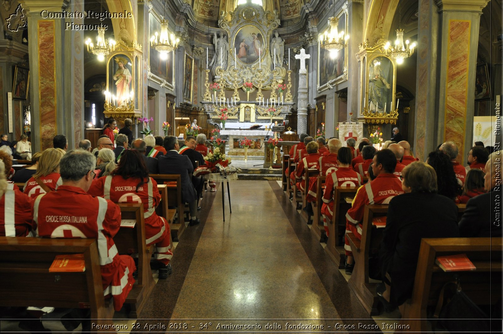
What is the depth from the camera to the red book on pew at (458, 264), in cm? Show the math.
Opposite edges: (436, 263), (471, 262)
Physical size across the line of sight ~ 20.1 cm
Size in the image = sqrt((471 - 436)**2 + (263 - 262)**2) = 35 px
Focal length ~ 370 px
Distance from the camera = focal length * physical size / size in the image = 370 * 20.1 / 35 = 212.5 cm
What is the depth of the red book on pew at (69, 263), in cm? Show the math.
Opposite edges: (49, 267), (85, 266)
Physical size across the line of sight ~ 20.0 cm
Size in the image = sqrt((85 - 49)**2 + (267 - 266)**2) = 36 px
Distance from the camera = focal length * physical size / size in the image = 370 * 20.0 / 36 = 205.6 cm
